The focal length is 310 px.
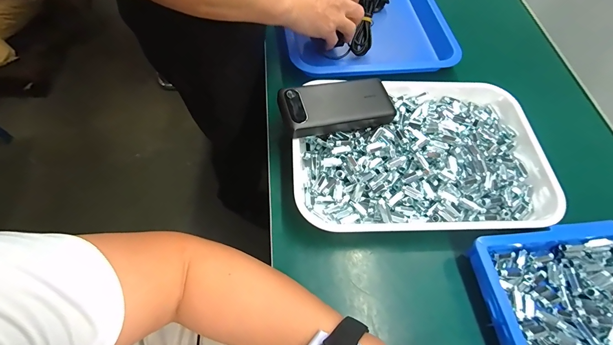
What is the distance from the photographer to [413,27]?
1.950ft

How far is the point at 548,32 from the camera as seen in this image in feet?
2.311

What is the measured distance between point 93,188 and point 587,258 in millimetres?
1517

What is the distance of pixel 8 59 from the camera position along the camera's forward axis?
4.374 ft

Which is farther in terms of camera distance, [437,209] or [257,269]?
[437,209]

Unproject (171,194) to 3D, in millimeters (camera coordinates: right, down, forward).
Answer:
(-554, 91, 1253)

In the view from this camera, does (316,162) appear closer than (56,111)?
Yes

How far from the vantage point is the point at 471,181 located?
397mm

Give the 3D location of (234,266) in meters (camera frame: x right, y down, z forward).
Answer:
(-0.071, 0.092, 0.300)

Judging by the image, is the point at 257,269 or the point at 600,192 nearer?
the point at 257,269

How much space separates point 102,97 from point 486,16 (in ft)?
5.295

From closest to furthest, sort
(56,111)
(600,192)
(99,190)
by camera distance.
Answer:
(600,192), (99,190), (56,111)

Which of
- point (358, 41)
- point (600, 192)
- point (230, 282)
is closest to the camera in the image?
point (230, 282)

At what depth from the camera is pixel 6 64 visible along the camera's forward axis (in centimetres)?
135.0

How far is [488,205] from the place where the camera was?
39.6cm

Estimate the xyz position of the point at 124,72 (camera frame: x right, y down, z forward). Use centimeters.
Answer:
(-90.0, -49.4, 150.9)

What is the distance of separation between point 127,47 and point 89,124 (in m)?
0.422

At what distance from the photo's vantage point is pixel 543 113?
0.722 metres

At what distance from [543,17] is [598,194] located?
42.0cm

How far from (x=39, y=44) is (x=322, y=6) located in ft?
5.481

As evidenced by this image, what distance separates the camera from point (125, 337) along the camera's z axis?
24.3 centimetres

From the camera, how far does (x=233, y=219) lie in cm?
117.8

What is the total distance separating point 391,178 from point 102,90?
1.605 m
